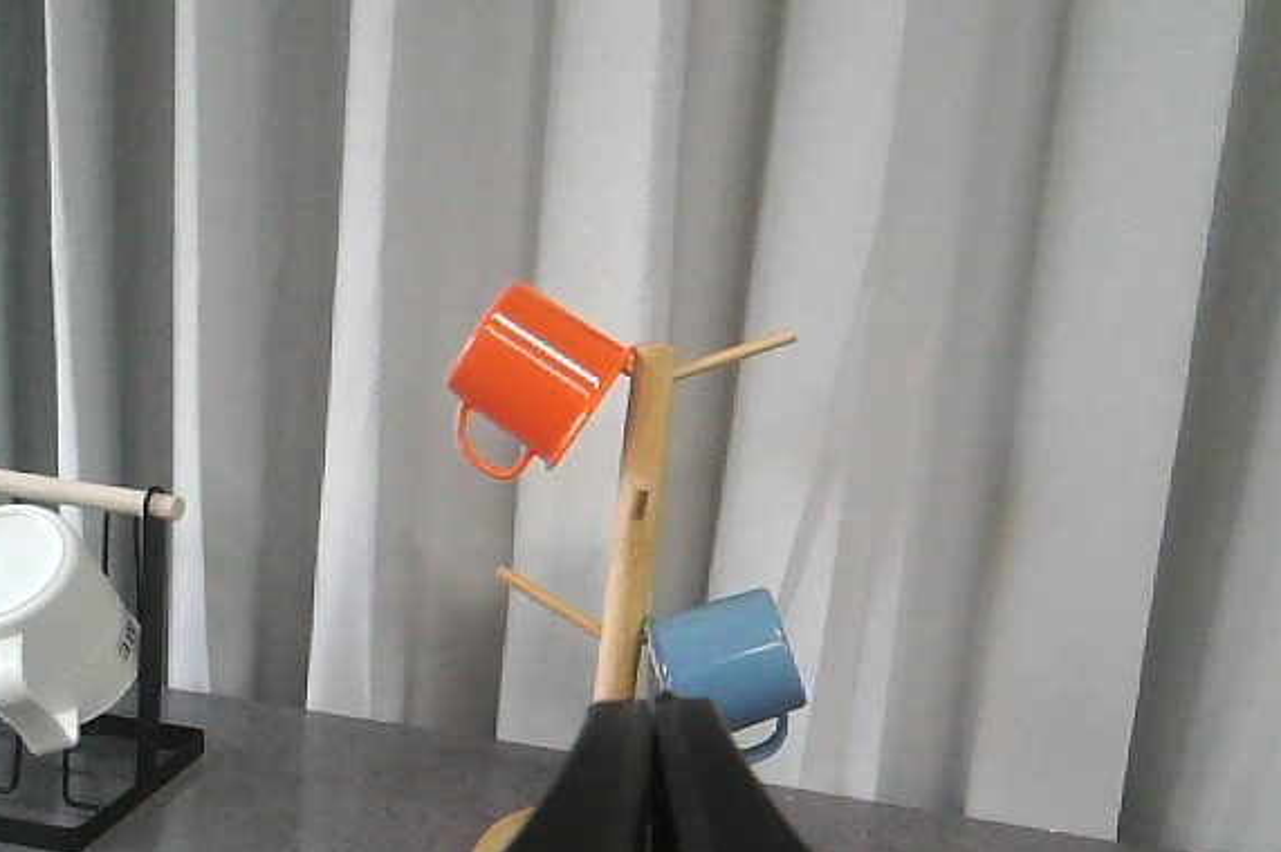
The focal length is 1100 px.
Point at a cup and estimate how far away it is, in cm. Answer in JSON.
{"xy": [537, 368], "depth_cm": 52.6}
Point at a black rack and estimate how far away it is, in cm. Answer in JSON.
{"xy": [34, 808], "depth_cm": 60.2}
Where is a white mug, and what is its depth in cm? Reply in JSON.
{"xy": [34, 622], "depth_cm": 53.2}
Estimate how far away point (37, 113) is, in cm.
72.7
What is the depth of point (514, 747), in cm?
75.0
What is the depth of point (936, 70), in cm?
62.2
